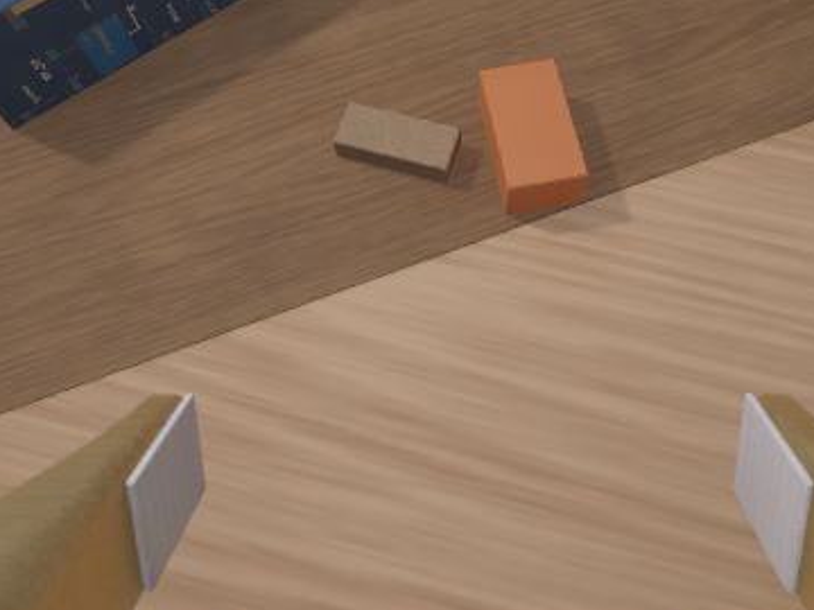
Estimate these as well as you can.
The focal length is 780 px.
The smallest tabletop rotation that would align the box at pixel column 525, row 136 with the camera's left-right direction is 81 degrees.
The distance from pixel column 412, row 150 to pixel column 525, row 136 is 5.3 centimetres.
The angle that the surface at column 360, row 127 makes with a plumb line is 90 degrees.
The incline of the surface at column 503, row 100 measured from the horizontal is 1 degree.
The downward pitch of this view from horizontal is 70 degrees.
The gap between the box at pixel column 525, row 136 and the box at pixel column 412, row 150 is 1.3 centimetres.
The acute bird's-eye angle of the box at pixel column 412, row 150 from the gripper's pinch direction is 16 degrees.
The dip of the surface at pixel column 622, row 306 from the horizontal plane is 0 degrees.
